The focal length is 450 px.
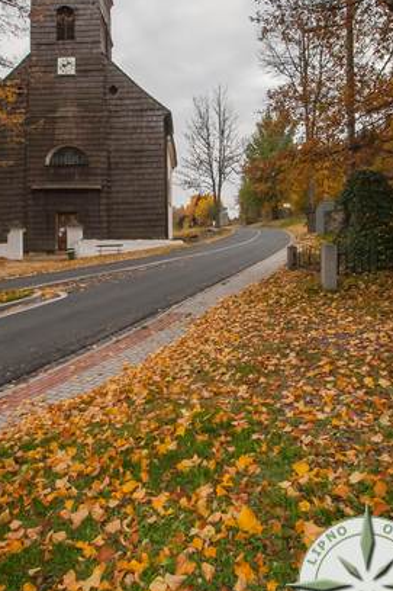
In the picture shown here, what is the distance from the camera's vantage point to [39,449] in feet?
14.8

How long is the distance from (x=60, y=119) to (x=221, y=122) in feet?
83.6

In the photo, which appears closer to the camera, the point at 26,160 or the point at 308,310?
the point at 308,310

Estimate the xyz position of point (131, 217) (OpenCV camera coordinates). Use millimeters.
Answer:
(-3981, -4815, 26889)

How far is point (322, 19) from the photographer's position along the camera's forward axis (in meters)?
10.6

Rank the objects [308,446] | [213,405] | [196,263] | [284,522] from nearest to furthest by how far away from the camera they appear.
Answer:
[284,522], [308,446], [213,405], [196,263]

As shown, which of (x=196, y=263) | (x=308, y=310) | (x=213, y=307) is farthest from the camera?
(x=196, y=263)

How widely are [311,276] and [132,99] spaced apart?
1956 cm

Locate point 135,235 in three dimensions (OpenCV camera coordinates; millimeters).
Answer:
(-3714, -3668, 26975)

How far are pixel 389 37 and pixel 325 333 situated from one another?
898 centimetres

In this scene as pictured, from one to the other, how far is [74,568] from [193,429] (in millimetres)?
1756

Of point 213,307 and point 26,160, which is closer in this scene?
point 213,307

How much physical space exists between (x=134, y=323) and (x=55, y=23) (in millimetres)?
24412

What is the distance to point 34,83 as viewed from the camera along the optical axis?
25.9m

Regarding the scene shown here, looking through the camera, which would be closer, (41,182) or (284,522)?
(284,522)

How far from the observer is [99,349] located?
328 inches

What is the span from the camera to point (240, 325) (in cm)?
831

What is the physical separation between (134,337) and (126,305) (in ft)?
9.19

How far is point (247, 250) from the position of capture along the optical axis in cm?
2687

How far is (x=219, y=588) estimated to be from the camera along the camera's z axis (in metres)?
2.64

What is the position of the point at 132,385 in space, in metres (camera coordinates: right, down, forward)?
(-0.85, 1.17, 6.08)

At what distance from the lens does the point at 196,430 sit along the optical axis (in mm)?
4467

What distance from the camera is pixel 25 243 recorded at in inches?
1037
